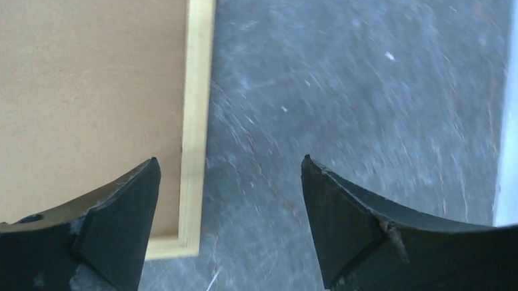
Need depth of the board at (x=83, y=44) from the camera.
16.9 cm
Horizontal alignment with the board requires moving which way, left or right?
Left
